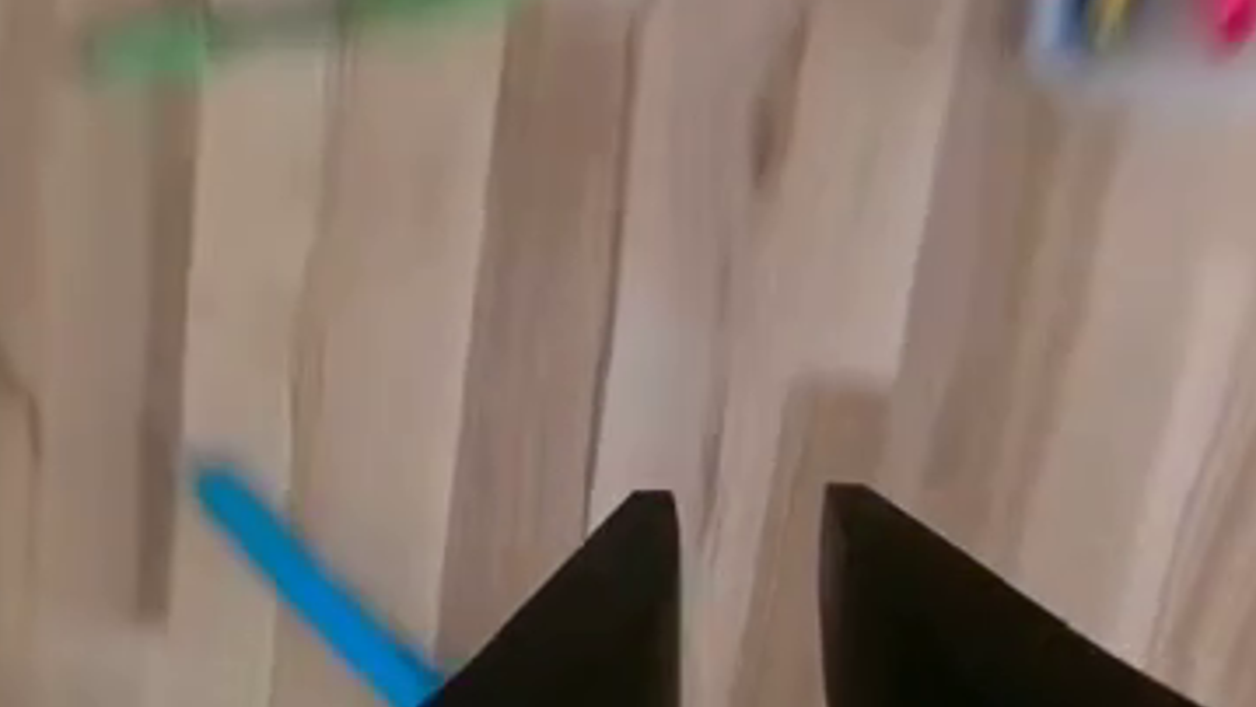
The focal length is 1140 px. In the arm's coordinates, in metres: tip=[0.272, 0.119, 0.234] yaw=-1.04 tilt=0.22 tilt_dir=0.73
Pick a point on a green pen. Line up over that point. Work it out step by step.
Green pen: pixel (306, 15)
Spot straight below the gripper: (708, 286)
Offset right in the picture ≈ -0.119 m
Offset up in the picture ≈ 0.079 m
Picture right, in the arm's axes = (cos(yaw), sin(yaw)) = (cos(-1.04), sin(-1.04)) = (0.506, -0.862)
Picture up, in the arm's axes = (-sin(yaw), cos(yaw)) = (0.862, 0.506)
Move = offset right × picture right + offset up × picture up = -0.119 × (0.506, -0.862) + 0.079 × (0.862, 0.506) = (0.008, 0.143) m
New position = tip + move = (0.272, 0.119) + (0.008, 0.143) = (0.280, 0.262) m
Length of the move = √(0.008² + 0.143²) = 0.143 m
Lined up before moving (within 0.02 m)? 0.143 ≥ 0.02, so no
